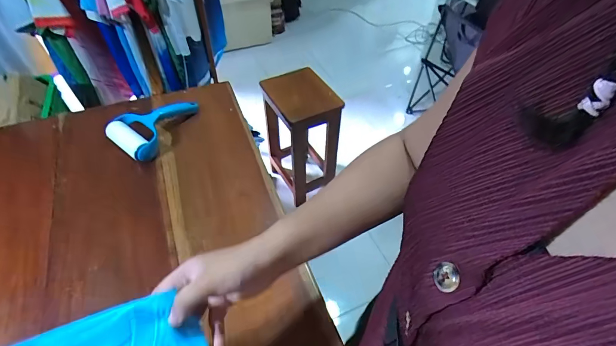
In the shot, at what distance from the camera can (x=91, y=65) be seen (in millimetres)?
1175

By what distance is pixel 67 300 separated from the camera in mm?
487

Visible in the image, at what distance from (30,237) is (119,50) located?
0.847m

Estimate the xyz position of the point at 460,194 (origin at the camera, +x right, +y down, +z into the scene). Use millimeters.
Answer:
(99, 14, 217)

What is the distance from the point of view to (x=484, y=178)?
20.7cm

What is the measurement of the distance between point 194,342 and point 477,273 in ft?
0.868

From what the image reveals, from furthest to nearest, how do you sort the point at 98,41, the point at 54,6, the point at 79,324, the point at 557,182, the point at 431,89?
1. the point at 431,89
2. the point at 98,41
3. the point at 54,6
4. the point at 79,324
5. the point at 557,182

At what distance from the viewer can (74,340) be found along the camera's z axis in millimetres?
291

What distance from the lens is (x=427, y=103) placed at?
2.109 m

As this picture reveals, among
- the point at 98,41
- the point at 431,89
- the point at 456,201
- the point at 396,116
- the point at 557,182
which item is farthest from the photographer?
the point at 396,116

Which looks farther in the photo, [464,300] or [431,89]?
[431,89]

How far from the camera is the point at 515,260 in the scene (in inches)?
6.85

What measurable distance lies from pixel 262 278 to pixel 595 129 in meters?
0.297

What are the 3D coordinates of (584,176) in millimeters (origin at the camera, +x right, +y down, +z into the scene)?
(133, 2, 160)

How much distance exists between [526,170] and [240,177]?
1.630 ft

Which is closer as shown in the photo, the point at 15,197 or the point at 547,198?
the point at 547,198

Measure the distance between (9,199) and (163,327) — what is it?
45.5 centimetres

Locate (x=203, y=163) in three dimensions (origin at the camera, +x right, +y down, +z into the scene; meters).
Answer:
(-0.185, -0.016, 0.590)

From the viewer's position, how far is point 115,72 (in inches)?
51.12

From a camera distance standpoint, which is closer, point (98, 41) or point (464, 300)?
point (464, 300)

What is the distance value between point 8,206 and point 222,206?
347mm

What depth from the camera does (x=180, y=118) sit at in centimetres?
73.5

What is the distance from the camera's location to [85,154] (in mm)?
683
